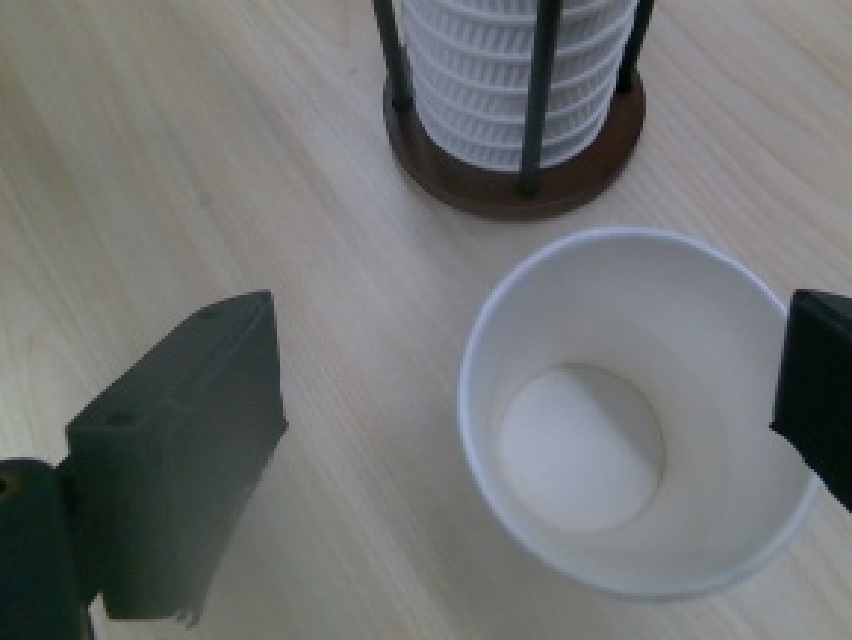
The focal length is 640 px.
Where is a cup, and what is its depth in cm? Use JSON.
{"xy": [644, 485], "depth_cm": 21.7}
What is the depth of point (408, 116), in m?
0.259
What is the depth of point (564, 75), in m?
0.201
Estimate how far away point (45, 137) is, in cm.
27.2
